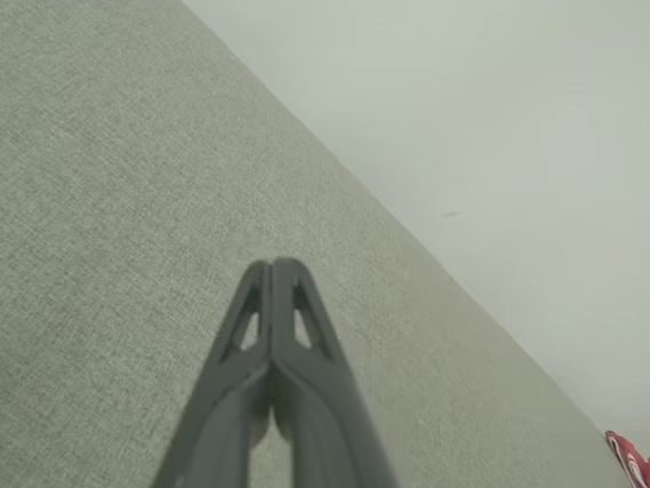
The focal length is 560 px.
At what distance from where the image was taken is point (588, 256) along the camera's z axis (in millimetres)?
723

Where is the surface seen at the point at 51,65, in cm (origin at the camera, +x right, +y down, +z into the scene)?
(-12.8, -8.5, 25.1)

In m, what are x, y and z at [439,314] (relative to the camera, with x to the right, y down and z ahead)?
(0.086, 0.053, 0.426)

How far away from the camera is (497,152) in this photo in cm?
66.0

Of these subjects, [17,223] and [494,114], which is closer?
[17,223]

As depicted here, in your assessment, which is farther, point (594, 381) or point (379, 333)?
point (594, 381)

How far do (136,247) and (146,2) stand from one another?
231mm

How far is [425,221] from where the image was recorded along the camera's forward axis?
708 millimetres

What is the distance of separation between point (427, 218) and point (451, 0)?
25.0cm

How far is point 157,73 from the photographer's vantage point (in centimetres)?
31.9

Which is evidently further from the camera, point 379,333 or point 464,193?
point 464,193

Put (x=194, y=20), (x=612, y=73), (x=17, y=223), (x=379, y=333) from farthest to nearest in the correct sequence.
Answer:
(x=612, y=73)
(x=194, y=20)
(x=379, y=333)
(x=17, y=223)

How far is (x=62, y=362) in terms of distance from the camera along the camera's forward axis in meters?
0.17

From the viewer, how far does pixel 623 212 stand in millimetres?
691

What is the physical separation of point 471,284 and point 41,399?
25.71 inches

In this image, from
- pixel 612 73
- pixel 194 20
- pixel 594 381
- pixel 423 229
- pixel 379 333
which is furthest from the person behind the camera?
pixel 594 381

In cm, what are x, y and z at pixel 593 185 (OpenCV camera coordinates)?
(31.2, -6.8, 67.6)

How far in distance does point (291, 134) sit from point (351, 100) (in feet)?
0.75

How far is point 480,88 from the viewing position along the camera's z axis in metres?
0.62

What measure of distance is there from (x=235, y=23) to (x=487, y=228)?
0.39 m

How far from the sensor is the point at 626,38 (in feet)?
1.95

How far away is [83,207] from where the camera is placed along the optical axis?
0.706 feet

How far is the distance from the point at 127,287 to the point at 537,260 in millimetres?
624
